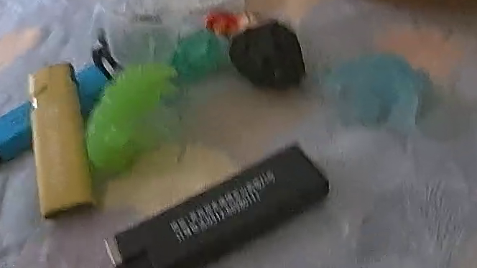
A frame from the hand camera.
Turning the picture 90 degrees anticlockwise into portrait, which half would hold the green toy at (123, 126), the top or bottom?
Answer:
bottom
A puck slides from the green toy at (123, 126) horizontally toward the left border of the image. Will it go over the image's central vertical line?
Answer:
no
